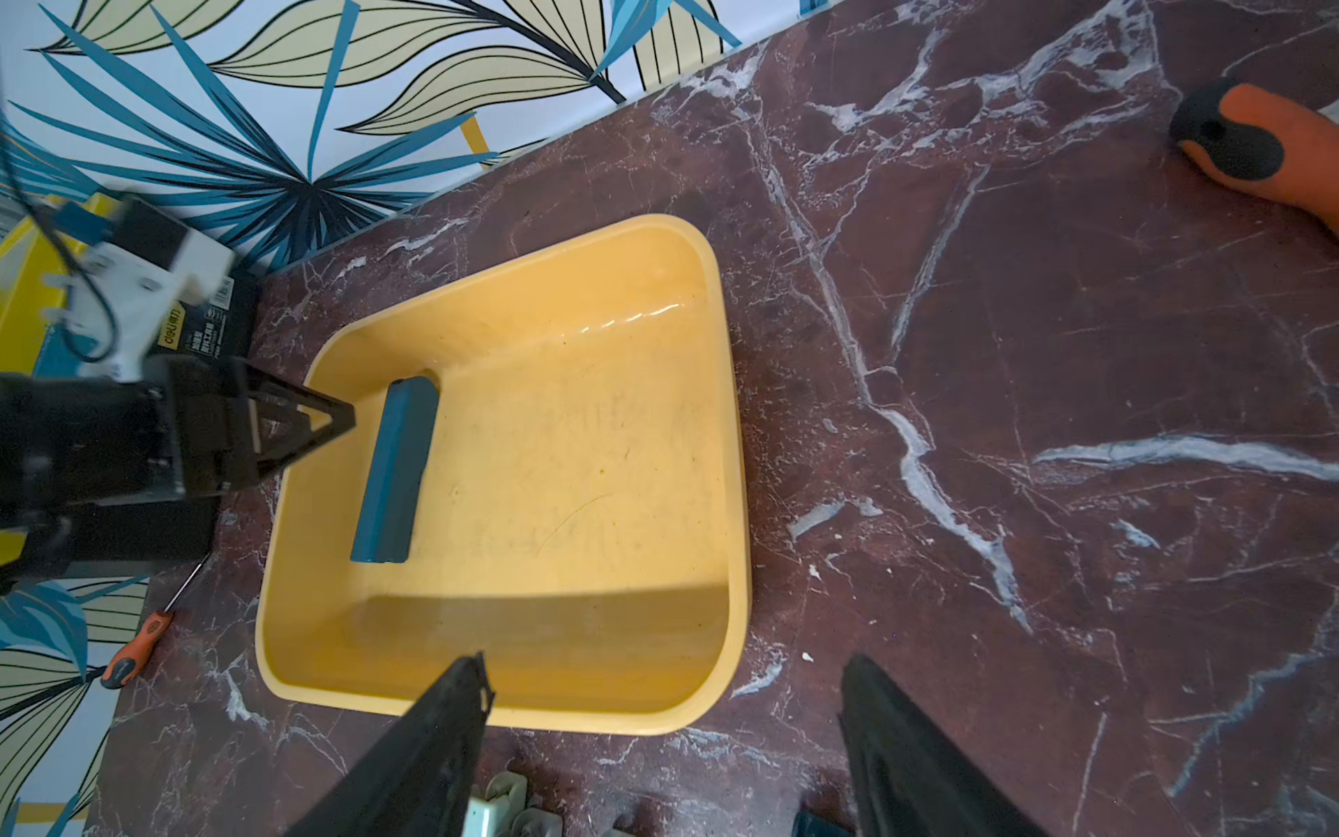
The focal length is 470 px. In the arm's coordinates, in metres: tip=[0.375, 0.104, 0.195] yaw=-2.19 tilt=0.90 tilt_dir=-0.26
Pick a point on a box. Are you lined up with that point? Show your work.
Box: at (731, 434)
Spot straight below the gripper: (798, 631)
Offset right in the image ~ -0.011 m
Offset up in the image ~ 0.082 m
Image right, in the arm's axes = (cos(yaw), sin(yaw)) = (cos(-2.19), sin(-2.19)) = (-0.580, -0.814)
Image up, in the arm's axes = (-sin(yaw), cos(yaw)) = (0.814, -0.580)
Move = offset right * image right + offset up * image up = -0.011 * (-0.580, -0.814) + 0.082 * (0.814, -0.580) = (0.073, -0.039) m
Target = tip + move = (0.375, 0.104) + (0.073, -0.039) = (0.448, 0.065) m
Length of the move = sqrt(0.073**2 + (-0.039)**2) = 0.083 m
Lined up (within 0.02 m)? 0.083 >= 0.02, so no
